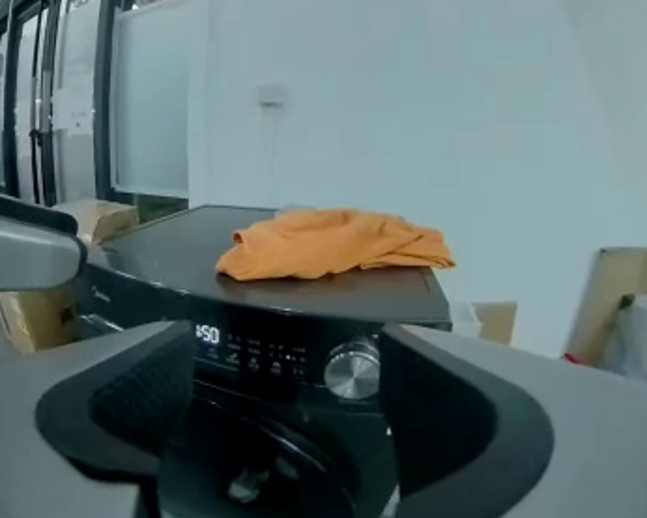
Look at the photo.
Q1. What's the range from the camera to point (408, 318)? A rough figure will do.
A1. About 32 cm from the camera.

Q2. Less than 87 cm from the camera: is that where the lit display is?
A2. Yes

